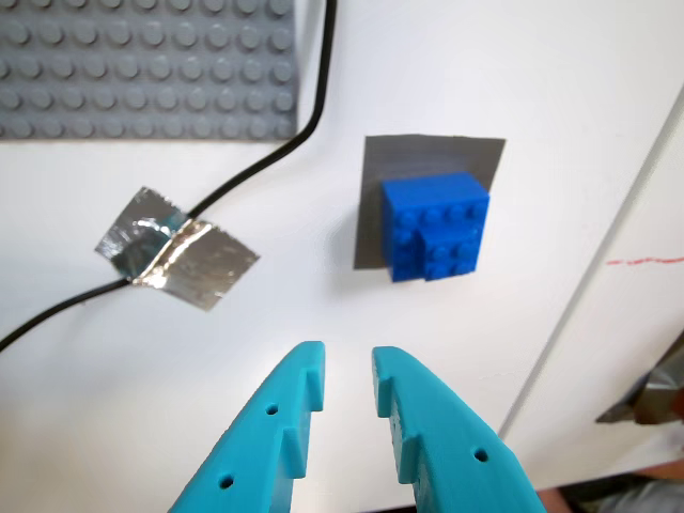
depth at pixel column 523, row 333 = 19.6 centimetres
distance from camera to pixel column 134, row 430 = 19.7 centimetres
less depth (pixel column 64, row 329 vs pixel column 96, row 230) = Pixel column 96, row 230
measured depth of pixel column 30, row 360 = 15.8 centimetres
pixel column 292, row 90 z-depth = 10.6 centimetres
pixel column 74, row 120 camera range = 10.5 centimetres
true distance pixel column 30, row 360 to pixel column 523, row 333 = 21.3 centimetres
